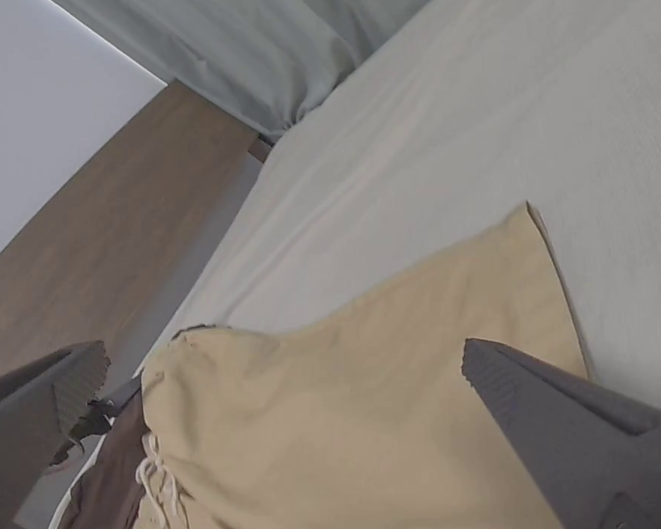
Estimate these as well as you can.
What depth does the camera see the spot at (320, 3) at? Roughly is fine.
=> 92 cm or so.
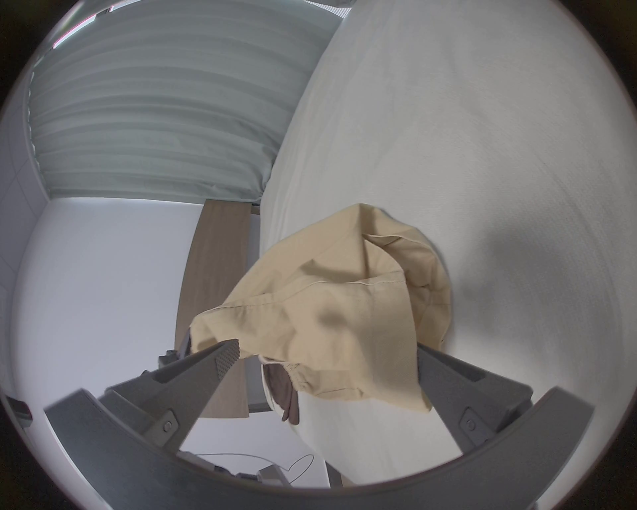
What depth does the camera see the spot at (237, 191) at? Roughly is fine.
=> 127 cm or so.
